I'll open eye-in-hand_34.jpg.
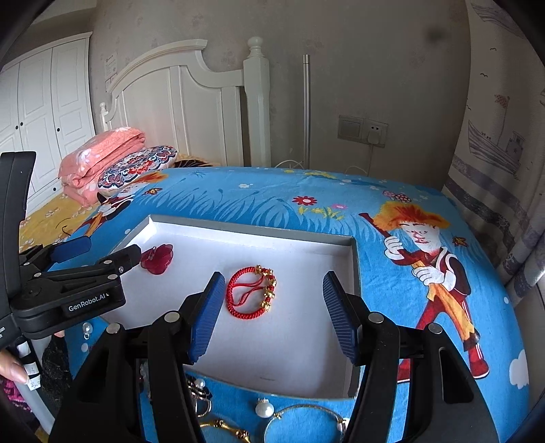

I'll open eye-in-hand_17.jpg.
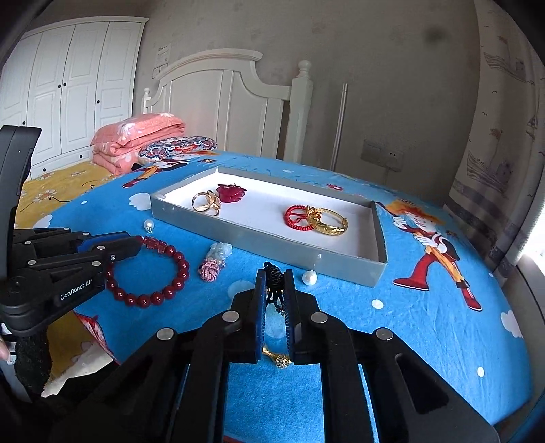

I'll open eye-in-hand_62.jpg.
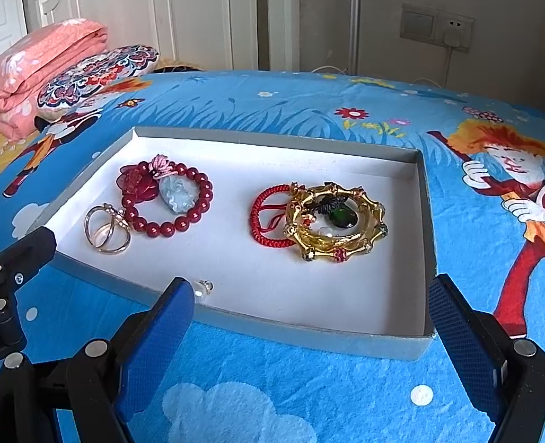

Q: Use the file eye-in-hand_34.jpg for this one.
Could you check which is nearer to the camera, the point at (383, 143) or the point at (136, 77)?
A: the point at (383, 143)
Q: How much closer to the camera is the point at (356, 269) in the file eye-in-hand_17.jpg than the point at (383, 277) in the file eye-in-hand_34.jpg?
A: 3.0cm
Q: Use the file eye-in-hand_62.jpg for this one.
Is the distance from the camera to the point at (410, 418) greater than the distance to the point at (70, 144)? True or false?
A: false
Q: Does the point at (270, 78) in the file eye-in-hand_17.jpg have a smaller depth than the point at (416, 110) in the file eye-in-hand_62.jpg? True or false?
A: false
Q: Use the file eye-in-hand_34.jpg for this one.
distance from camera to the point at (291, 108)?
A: around 69.3cm
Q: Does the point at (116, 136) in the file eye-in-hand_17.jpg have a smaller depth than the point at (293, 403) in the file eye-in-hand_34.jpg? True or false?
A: false
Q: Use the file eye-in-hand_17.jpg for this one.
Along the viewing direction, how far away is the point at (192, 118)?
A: around 114.3cm
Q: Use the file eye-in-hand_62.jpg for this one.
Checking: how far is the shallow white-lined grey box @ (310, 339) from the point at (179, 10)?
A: around 103.0cm
